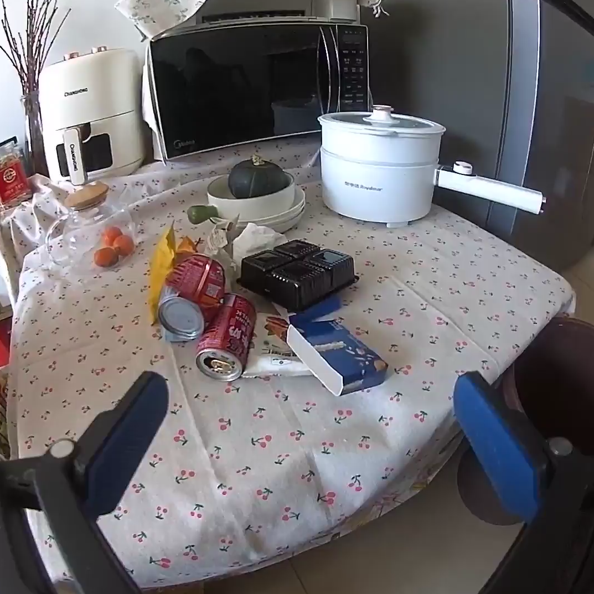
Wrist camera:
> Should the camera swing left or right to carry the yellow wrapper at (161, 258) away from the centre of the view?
right
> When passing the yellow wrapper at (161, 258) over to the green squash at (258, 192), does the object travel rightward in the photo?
yes
